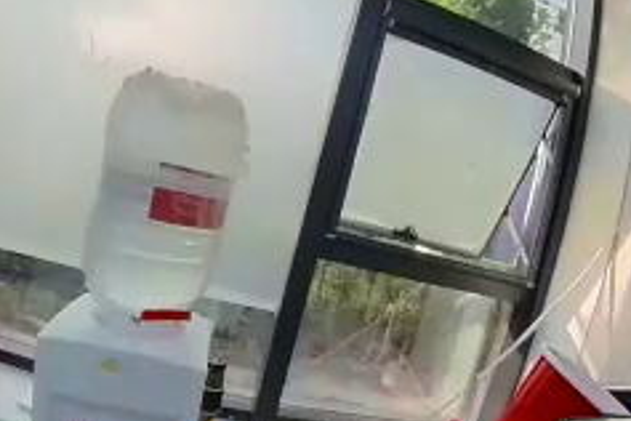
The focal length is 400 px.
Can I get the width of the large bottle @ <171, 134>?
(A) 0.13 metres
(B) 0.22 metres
(B)
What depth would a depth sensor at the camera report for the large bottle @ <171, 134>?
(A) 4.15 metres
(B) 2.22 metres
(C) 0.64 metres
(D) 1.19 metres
(C)
